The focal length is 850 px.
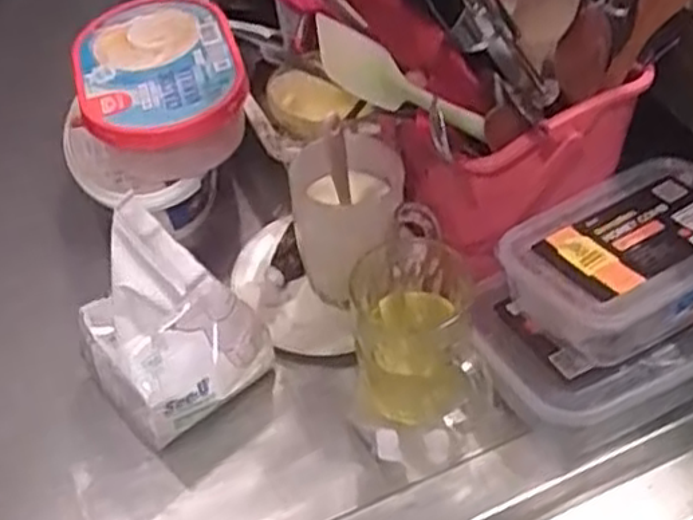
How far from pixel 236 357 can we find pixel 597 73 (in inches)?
11.47

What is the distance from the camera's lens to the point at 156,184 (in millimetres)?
660

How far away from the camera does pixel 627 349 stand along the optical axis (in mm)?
516

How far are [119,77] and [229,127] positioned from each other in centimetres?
10.3

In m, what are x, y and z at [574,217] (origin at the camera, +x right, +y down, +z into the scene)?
(0.153, -0.028, 0.569)

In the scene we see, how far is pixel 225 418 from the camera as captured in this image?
1.974 ft

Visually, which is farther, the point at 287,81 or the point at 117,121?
the point at 287,81

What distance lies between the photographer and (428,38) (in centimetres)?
52.4

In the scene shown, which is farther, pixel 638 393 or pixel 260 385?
pixel 260 385

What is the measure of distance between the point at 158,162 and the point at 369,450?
0.27 m

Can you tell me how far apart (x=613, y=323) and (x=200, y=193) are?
35.7 centimetres

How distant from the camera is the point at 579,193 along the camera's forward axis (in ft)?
1.92

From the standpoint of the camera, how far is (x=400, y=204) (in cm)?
58.0

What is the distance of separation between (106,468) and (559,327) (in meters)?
0.31

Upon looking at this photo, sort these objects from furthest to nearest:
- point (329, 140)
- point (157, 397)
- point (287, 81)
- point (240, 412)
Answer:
point (287, 81) > point (240, 412) > point (157, 397) > point (329, 140)

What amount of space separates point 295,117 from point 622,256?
0.33m

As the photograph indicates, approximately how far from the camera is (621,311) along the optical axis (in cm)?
49.5

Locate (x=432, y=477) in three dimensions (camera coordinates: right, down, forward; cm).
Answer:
(5.5, 14.0, 54.6)

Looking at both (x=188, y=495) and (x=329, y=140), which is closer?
(x=329, y=140)

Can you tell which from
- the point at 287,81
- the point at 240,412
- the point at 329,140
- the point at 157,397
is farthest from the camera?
the point at 287,81

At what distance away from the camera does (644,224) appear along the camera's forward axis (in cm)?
55.5

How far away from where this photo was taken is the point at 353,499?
21.46 inches

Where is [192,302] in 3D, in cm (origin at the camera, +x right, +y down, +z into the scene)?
(-10.2, 2.8, 56.9)
